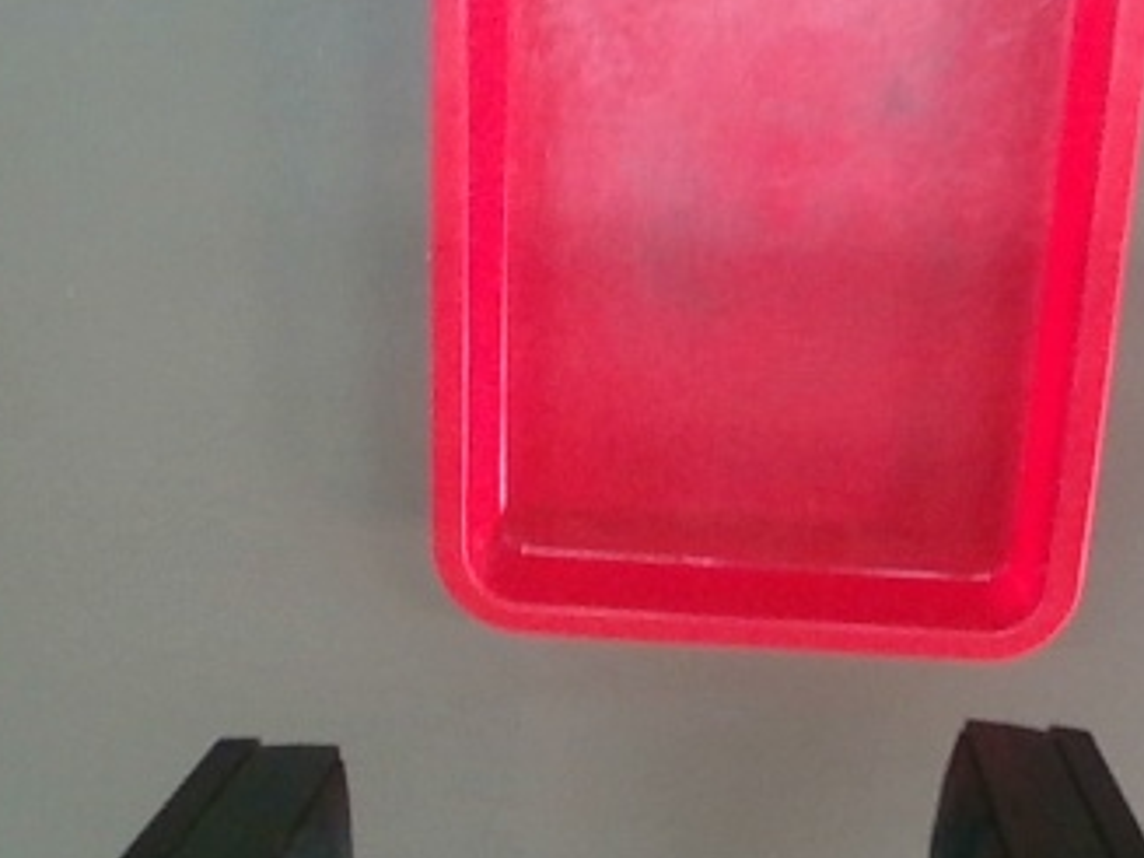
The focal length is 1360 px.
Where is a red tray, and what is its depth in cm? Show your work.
Location: (795, 54)
Edge pixels: (434, 197), (1125, 238)
Size in pixels = √((1125 - 434)² + (238 - 197)²) = 692 px
Actual size ≈ 26.5 cm
Distance = focal length × actual size / size in pixels = 1360 × 26.5 / 692 = 52.1 cm
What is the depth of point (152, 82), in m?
0.54
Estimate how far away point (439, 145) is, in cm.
51.8
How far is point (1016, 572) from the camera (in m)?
0.57
